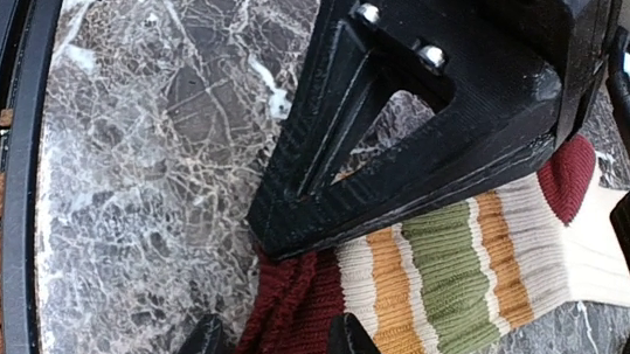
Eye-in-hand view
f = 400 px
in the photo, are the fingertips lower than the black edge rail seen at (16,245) yes
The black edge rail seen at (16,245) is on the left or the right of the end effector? left
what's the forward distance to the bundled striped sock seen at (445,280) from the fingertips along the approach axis 0.03 meters
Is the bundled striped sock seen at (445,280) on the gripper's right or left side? right
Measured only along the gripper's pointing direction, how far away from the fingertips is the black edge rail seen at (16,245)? 0.01 meters
